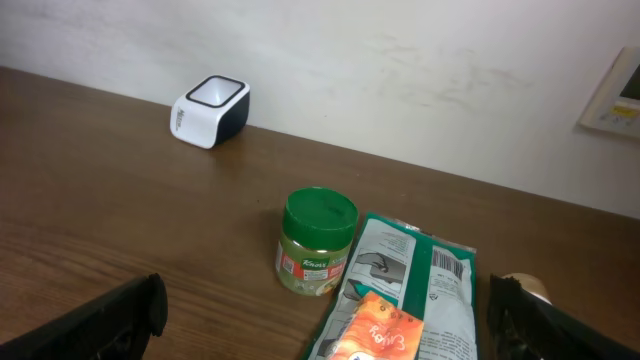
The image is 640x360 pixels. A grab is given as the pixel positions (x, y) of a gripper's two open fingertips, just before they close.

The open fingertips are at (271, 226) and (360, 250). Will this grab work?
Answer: Yes

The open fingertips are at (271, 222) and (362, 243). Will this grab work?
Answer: Yes

